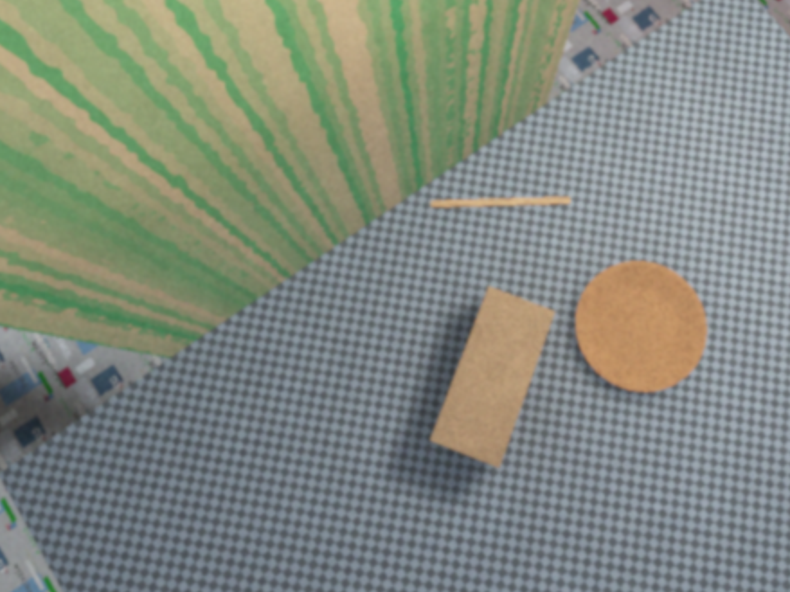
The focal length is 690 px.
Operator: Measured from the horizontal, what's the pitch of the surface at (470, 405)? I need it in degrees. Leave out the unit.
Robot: 0
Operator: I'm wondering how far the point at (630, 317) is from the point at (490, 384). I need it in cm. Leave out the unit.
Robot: 22
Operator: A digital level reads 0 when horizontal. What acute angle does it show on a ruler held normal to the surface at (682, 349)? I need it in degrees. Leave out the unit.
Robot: 68
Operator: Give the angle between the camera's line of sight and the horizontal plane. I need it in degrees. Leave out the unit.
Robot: 80
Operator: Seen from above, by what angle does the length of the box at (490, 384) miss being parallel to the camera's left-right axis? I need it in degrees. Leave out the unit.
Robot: 68
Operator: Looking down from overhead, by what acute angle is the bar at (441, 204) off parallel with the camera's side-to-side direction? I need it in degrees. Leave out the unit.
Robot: 1
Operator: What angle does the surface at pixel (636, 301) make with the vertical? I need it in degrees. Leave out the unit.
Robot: 90
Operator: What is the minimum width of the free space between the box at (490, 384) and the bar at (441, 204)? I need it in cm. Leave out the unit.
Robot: 12
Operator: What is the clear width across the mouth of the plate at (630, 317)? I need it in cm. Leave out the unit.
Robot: 15
